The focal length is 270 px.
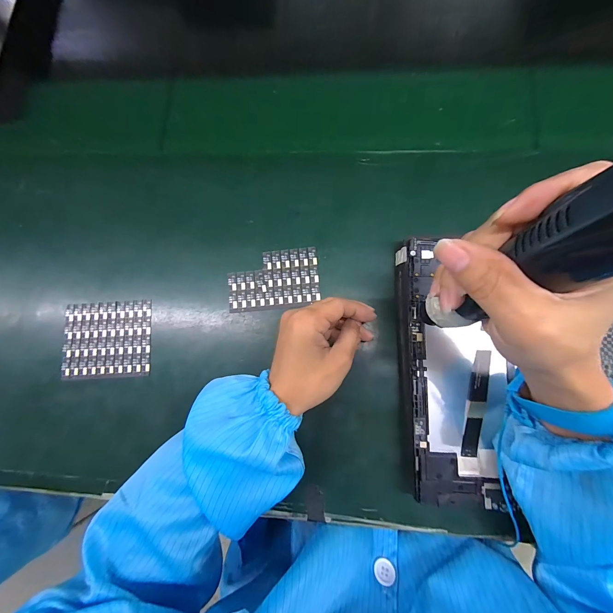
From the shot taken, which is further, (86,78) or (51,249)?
(86,78)

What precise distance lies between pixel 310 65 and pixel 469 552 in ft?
3.656

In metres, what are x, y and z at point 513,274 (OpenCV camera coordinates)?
(0.094, -0.015, 0.124)

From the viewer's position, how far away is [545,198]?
118 mm

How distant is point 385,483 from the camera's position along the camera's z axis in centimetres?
27.7

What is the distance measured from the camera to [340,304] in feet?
0.764

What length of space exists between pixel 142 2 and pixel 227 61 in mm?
212

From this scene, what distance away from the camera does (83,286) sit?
311 mm

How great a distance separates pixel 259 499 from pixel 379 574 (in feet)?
0.479

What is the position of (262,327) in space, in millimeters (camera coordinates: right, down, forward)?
(-48, 22, 296)

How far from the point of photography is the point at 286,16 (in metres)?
0.712

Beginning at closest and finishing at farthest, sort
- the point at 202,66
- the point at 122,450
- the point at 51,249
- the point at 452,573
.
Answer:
the point at 452,573 < the point at 122,450 < the point at 51,249 < the point at 202,66

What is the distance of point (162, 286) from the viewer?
31.0 cm

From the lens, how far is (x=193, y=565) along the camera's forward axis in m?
0.213

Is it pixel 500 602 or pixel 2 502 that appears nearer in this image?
pixel 500 602

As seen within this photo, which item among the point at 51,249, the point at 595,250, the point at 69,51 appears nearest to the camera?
the point at 595,250

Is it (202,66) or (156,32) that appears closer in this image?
(156,32)

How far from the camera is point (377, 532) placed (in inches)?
11.16

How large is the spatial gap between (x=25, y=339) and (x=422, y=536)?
19.20 inches

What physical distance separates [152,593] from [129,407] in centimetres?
16.0

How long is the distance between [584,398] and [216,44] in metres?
0.911

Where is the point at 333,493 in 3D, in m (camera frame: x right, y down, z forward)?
(0.027, 0.186, 0.270)

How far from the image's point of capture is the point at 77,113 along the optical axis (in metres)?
0.434
